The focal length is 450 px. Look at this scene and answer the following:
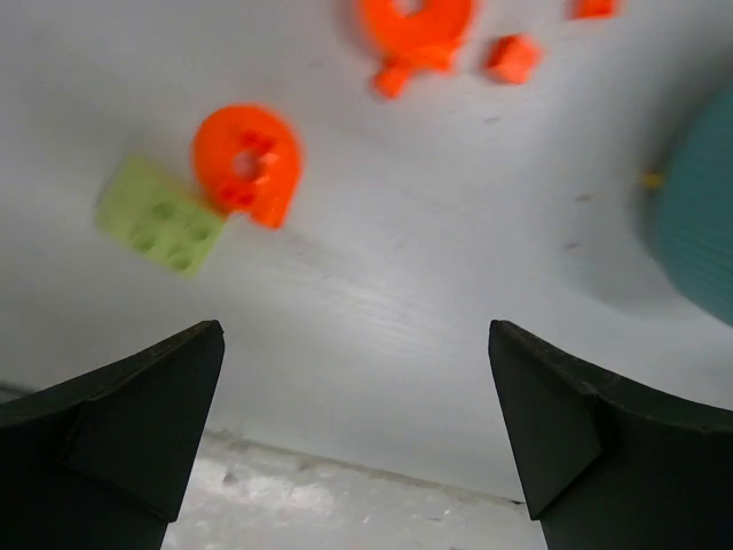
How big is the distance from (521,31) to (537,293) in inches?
5.47

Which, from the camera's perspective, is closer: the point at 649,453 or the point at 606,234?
the point at 649,453

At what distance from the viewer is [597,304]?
0.905 ft

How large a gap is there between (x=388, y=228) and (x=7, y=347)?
193mm

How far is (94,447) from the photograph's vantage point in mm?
82

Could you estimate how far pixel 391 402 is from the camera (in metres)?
0.273

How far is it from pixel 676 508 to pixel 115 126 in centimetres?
21.5

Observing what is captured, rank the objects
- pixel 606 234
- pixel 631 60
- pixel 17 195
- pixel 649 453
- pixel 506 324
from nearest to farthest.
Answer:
pixel 649 453
pixel 506 324
pixel 17 195
pixel 631 60
pixel 606 234

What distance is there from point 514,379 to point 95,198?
0.609 feet

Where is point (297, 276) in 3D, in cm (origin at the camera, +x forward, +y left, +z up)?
(22.8, 3.7, 0.2)

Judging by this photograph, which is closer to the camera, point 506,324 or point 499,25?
point 506,324

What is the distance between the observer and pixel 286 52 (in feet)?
0.612

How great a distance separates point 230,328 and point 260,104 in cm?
11.1

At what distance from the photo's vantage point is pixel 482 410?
291 millimetres

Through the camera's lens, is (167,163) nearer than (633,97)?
Yes

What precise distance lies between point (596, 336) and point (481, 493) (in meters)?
0.140

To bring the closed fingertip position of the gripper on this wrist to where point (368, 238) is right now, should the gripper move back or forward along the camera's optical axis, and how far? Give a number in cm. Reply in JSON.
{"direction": "forward", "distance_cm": 7.8}

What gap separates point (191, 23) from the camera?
17.6cm

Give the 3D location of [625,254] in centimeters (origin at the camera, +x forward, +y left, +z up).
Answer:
(26.5, -15.3, 1.6)

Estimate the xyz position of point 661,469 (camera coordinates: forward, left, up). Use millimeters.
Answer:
(61, -40, -26)

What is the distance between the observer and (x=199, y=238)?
0.631ft

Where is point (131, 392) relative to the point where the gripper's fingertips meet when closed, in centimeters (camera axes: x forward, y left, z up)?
(-5.5, 4.5, -0.7)

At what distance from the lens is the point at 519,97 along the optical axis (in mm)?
214

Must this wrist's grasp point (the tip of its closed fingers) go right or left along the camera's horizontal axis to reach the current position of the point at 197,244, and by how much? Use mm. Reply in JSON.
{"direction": "left", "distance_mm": 68}

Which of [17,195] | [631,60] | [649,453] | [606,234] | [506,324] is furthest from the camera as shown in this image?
[606,234]

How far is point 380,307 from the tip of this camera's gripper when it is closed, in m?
0.096

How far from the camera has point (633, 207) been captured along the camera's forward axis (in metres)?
0.253
